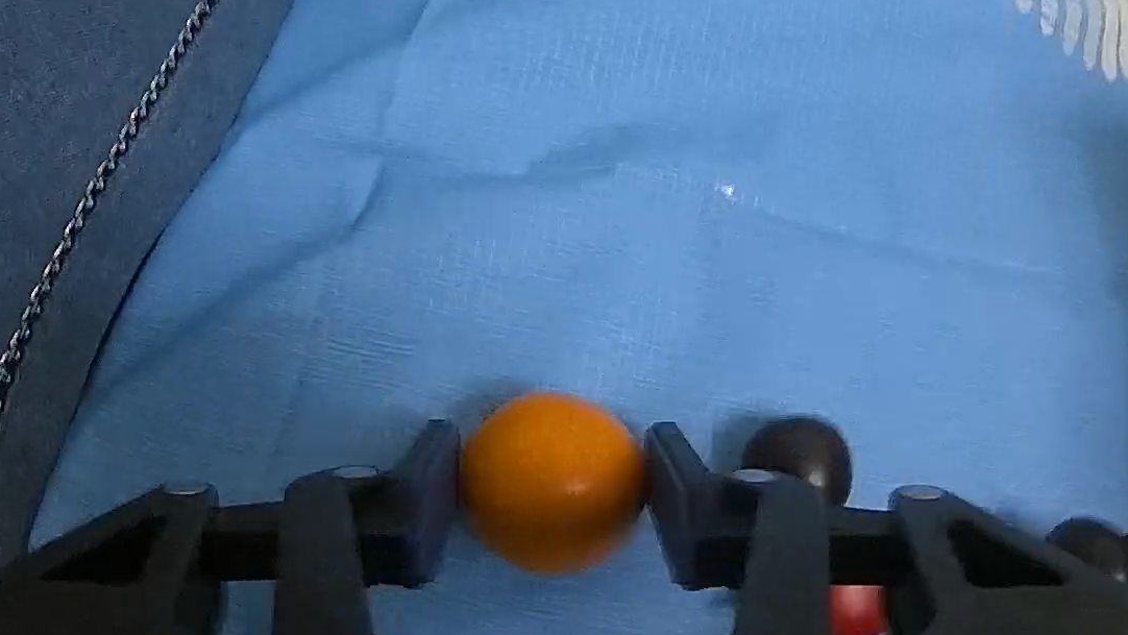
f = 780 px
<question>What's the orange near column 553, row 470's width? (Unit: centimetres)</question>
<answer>3.3</answer>
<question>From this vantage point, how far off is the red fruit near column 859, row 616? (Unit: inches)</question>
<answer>5.4</answer>
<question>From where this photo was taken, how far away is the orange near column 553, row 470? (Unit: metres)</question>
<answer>0.130</answer>
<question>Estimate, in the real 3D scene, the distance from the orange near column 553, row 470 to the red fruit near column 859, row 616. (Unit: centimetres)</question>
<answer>7.3</answer>
